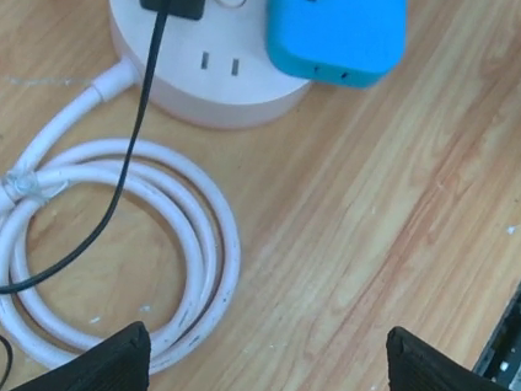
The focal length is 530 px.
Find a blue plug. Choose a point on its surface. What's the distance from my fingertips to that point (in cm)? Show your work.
Where the fingertips would meet: at (264, 336), depth ~ 14.9 cm
Blue plug: at (336, 31), depth ~ 21.3 cm
Forward = object depth - fingertip depth = 21.3 - 14.9 = 6.4 cm
Right of the fingertips ~ 2.8 cm
Down from the fingertips ~ -11.5 cm
Total distance = sqrt(forward**2 + right**2 + down**2) = sqrt(6.4**2 + 2.8**2 + (-11.5)**2) = 13.5 cm
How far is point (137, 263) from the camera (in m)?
0.231
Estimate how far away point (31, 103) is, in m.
0.228
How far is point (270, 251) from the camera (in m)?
0.245
